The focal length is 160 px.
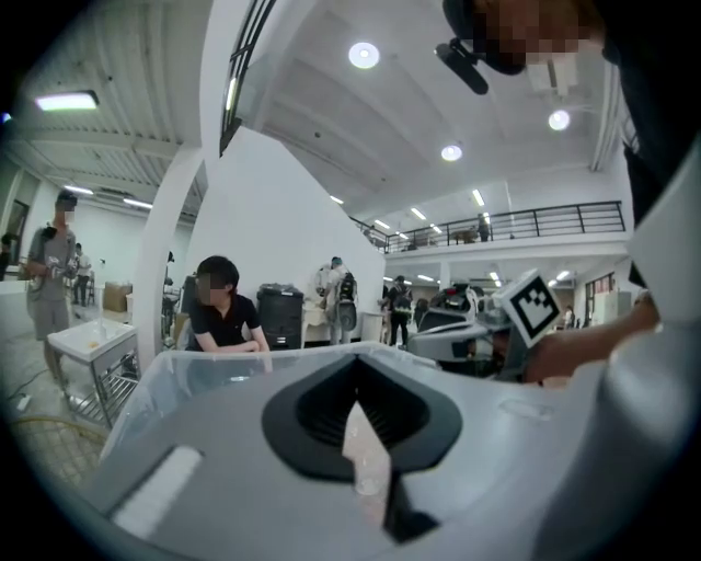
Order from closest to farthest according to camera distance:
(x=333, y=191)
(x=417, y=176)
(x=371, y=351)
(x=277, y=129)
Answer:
(x=371, y=351)
(x=277, y=129)
(x=417, y=176)
(x=333, y=191)

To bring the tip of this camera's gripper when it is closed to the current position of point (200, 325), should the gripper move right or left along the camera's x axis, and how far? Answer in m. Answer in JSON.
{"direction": "left", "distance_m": 0.814}

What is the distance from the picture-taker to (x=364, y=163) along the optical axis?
18.815 ft

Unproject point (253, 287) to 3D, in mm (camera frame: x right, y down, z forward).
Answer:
(-1500, 200, 2296)

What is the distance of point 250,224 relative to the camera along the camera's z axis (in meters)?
2.28

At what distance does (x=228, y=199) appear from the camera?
6.697ft

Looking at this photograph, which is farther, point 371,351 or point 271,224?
point 271,224

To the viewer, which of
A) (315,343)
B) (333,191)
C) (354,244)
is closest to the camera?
(315,343)

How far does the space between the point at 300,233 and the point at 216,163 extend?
178.9 centimetres

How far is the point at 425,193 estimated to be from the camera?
253.76 inches

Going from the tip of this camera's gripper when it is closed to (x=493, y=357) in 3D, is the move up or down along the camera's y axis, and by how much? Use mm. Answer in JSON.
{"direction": "down", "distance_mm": 45}

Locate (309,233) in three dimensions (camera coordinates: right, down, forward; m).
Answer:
(-0.789, -0.756, 2.963)

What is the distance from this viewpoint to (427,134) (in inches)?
157.23

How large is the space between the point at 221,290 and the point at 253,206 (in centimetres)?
216.0

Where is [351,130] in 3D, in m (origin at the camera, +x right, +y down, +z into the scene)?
(-0.031, -4.725, 4.413)

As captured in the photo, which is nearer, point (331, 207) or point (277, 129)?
point (331, 207)

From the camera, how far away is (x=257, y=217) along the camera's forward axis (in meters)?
2.35

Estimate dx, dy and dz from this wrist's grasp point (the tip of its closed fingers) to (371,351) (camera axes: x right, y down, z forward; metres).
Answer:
(0.063, 0.221, 0.447)

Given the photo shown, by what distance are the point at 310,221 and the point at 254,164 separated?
142.9 cm

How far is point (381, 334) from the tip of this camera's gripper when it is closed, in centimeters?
380.2

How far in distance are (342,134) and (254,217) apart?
15.090 ft

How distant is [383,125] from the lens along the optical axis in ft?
13.33

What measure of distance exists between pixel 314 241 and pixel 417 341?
9.912 ft

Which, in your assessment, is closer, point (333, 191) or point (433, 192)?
point (433, 192)

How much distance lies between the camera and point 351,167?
5.99 meters

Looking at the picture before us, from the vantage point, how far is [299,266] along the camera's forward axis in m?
2.82

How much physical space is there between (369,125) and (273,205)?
14.173 ft
